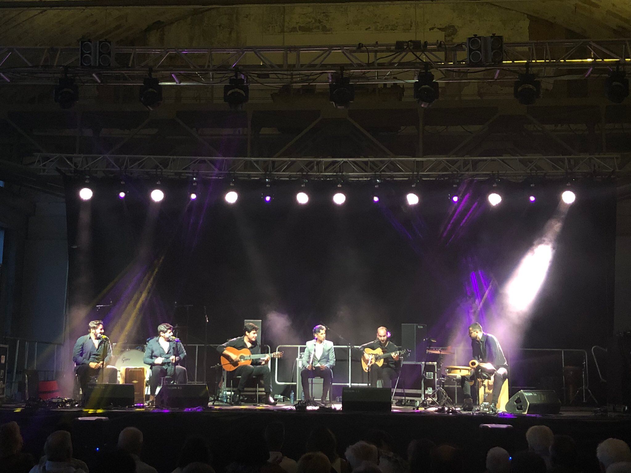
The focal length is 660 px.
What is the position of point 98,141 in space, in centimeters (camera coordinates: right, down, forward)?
(-472, -207, 1428)

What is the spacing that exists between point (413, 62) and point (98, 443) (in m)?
6.77

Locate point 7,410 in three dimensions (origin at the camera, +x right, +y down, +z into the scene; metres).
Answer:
(-3.76, 2.12, 8.03)

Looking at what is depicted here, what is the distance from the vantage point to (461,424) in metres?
7.94

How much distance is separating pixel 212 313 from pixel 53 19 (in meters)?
6.51

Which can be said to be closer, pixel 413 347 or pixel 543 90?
pixel 413 347

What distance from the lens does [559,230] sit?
42.1 feet

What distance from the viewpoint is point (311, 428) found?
7836 mm

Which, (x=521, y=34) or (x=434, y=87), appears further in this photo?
(x=521, y=34)

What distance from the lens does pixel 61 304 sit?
47.6 ft

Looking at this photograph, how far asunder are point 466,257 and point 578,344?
269 cm

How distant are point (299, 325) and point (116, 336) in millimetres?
3578

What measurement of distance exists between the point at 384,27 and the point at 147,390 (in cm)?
922

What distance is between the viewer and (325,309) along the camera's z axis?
43.3 ft

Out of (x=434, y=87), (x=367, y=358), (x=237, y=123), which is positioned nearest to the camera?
(x=434, y=87)

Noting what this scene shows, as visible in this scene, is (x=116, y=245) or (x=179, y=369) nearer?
(x=179, y=369)

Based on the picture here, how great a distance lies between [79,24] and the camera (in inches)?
531

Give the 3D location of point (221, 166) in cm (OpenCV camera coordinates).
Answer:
(-183, -137, 1275)

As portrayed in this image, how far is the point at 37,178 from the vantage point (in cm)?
1291

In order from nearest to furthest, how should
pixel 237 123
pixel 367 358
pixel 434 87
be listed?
pixel 434 87 → pixel 367 358 → pixel 237 123

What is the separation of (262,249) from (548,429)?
8.45 metres

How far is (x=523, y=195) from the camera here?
1276 cm

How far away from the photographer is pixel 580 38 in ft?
46.5
